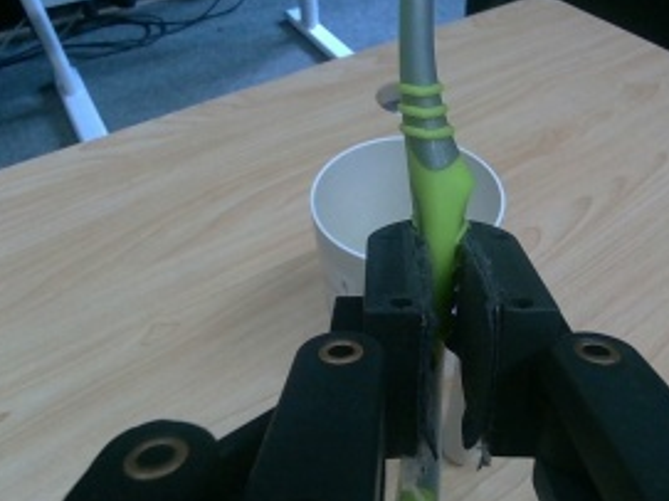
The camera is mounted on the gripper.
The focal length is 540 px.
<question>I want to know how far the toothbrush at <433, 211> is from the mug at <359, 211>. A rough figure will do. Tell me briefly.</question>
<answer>6 inches</answer>
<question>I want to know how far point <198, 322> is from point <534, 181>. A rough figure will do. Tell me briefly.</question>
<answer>9 inches</answer>
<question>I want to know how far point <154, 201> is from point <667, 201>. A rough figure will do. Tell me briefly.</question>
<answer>13 inches</answer>
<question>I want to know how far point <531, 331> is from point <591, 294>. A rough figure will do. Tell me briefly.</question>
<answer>9 inches</answer>
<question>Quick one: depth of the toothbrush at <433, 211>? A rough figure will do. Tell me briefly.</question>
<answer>Depth: 4 inches.</answer>
